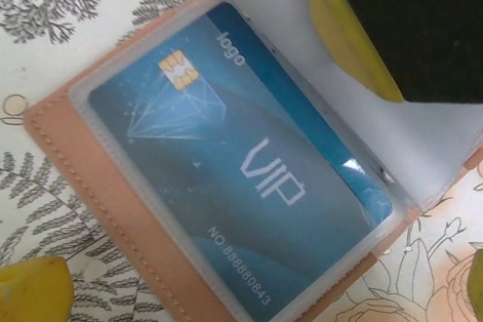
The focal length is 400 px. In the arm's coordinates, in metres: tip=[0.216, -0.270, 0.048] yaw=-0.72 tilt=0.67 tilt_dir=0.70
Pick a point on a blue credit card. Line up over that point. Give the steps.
Blue credit card: at (271, 197)
Spot straight below the gripper: (259, 260)
Gap right in the picture ≈ 0.004 m
Gap up in the picture ≈ 0.018 m
Picture right, in the arm's axes = (cos(yaw), sin(yaw)) = (cos(-0.72), sin(-0.72)) = (0.752, -0.659)
Picture up, in the arm's axes = (-sin(yaw), cos(yaw)) = (0.659, 0.752)
Move = gap right × picture right + gap up × picture up = 0.004 × (0.752, -0.659) + 0.018 × (0.659, 0.752) = (0.015, 0.011) m
New position = tip + move = (0.216, -0.270) + (0.015, 0.011) = (0.231, -0.259) m
Length of the move = √(0.015² + 0.011²) = 0.019 m
Lined up before moving (within 0.02 m)? 0.019 < 0.02, so yes
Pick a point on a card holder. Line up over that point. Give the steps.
Card holder: at (61, 125)
Spot straight below the gripper: (259, 260)
Gap right in the picture ≈ -0.062 m
Gap up in the picture ≈ 0.042 m
Picture right, in the arm's axes = (cos(yaw), sin(yaw)) = (cos(-0.72), sin(-0.72)) = (0.752, -0.659)
Picture up, in the arm's axes = (-sin(yaw), cos(yaw)) = (0.659, 0.752)
Move = gap right × picture right + gap up × picture up = -0.062 × (0.752, -0.659) + 0.042 × (0.659, 0.752) = (-0.019, 0.072) m
New position = tip + move = (0.216, -0.270) + (-0.019, 0.072) = (0.197, -0.198) m
Length of the move = √((-0.019)² + 0.072²) = 0.074 m
Lined up before moving (within 0.02 m)? 0.074 ≥ 0.02, so no
